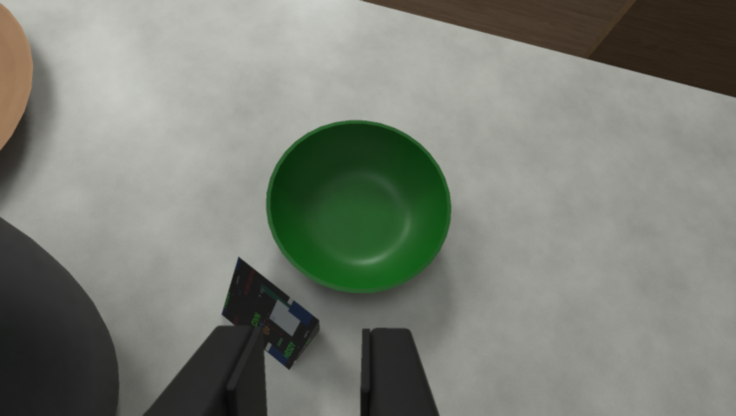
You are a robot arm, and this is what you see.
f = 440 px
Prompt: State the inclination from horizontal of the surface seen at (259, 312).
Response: 62 degrees

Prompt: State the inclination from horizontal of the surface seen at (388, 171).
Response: 36 degrees

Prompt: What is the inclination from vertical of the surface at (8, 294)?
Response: 1 degree

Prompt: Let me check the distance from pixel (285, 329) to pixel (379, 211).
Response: 119mm

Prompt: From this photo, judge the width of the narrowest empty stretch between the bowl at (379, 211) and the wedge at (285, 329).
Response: 19mm

